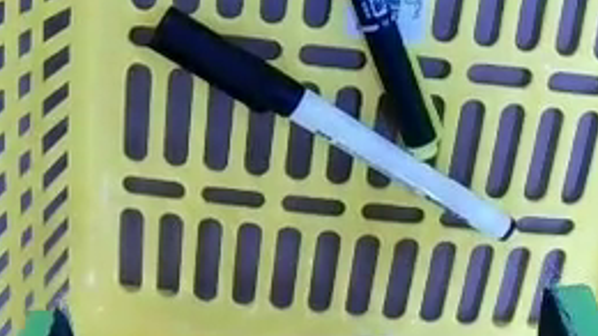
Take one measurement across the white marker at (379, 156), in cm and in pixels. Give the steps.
Physical size ≈ 13.4 cm
Opposite edges: (160, 26), (508, 234)
Size in pixels = √((508 − 160)² + (234 − 26)²) = 405 px
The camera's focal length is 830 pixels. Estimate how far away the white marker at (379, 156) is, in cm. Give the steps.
Distance from the camera = focal length × physical size ÷ size in pixels = 830 × 13.4 ÷ 405 = 27.5 cm
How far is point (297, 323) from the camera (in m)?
0.297
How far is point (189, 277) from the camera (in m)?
0.294
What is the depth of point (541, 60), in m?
0.264
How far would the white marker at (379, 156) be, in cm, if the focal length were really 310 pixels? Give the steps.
Distance from the camera = focal length × physical size ÷ size in pixels = 310 × 13.4 ÷ 405 = 10.3 cm
